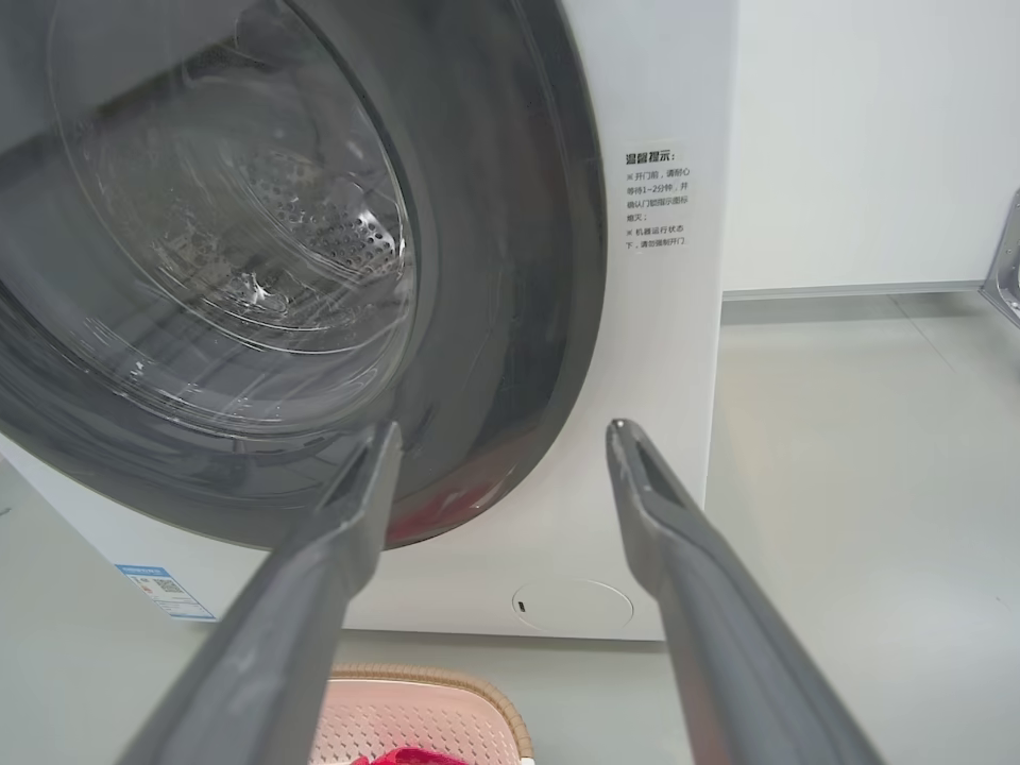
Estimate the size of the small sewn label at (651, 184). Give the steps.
Actual span ~ 5.1 cm
Edges: (647, 143), (658, 251)
Span in the image = sqrt((658 - 647)**2 + (251 - 143)**2) = 109 px
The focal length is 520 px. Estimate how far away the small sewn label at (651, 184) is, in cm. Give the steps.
Distance from the camera = focal length * actual span / span in the image = 520 * 5.1 / 109 = 24.3 cm
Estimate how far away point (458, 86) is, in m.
0.220
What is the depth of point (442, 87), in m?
0.222
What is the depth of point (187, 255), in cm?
35.9
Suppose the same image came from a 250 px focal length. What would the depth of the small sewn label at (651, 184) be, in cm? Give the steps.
Distance from the camera = focal length * actual span / span in the image = 250 * 5.1 / 109 = 11.7 cm
